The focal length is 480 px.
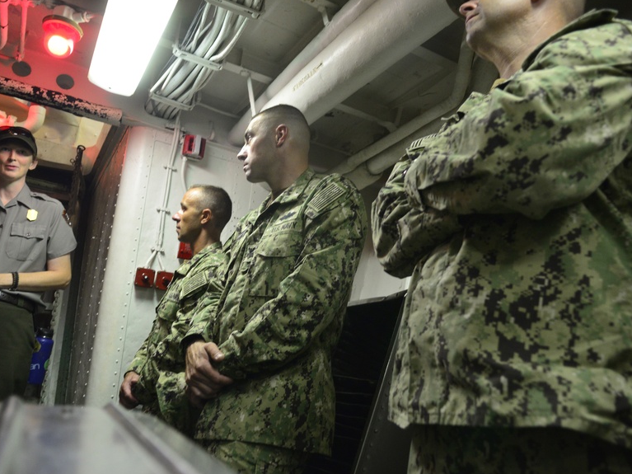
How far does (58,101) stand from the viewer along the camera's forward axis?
136 inches

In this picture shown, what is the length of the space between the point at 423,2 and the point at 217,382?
181 centimetres

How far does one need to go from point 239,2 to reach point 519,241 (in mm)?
2136

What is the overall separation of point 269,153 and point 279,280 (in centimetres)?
80

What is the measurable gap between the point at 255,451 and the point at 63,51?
2757mm

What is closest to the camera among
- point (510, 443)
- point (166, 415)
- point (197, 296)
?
point (510, 443)

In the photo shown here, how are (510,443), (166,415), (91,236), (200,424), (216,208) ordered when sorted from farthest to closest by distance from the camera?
(91,236) > (216,208) > (166,415) > (200,424) > (510,443)

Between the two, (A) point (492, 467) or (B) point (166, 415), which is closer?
(A) point (492, 467)

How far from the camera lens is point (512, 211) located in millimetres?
1035

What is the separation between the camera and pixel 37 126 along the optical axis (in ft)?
15.0

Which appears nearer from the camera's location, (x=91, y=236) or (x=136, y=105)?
(x=136, y=105)

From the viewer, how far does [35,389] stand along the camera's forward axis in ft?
14.0

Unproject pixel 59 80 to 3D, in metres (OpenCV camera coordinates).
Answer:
(-1.98, -1.21, 3.57)

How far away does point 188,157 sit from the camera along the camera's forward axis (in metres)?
3.85

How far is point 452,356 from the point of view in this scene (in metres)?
1.01

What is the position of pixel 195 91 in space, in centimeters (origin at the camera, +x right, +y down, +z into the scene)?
(-89, -107, 347)

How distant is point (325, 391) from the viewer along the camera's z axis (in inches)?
71.4

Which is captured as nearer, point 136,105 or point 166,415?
point 166,415

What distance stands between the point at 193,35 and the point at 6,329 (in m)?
1.97

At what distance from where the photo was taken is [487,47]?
4.84ft

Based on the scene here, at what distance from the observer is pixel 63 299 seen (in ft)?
17.9

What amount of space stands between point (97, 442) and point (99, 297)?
3.65m

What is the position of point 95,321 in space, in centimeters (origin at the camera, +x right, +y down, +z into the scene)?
(-173, 66, 367)
